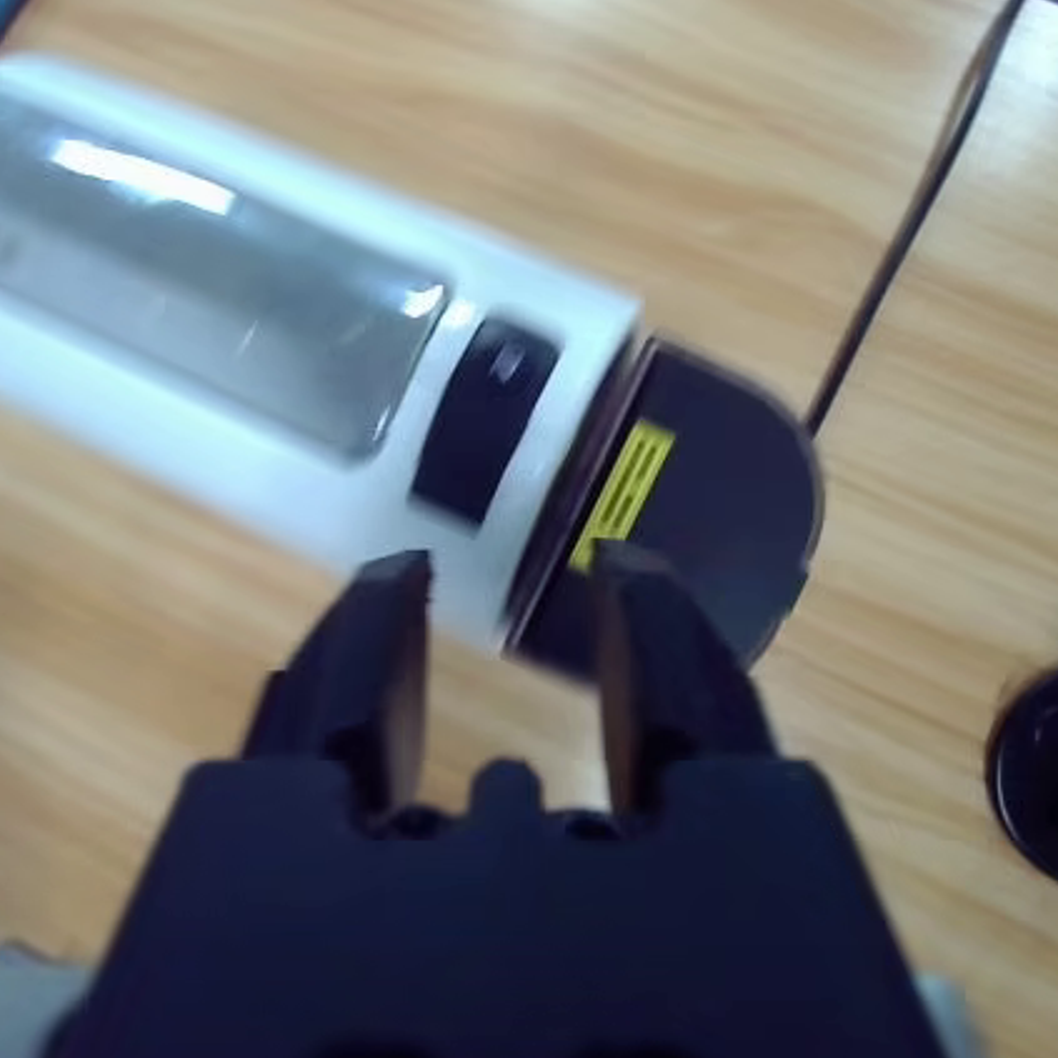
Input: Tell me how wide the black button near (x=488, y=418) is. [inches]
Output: Roughly 0.8 in
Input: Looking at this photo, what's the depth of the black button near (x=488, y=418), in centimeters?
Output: Roughly 17.0 cm
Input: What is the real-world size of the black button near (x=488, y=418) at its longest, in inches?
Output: Roughly 1.8 in
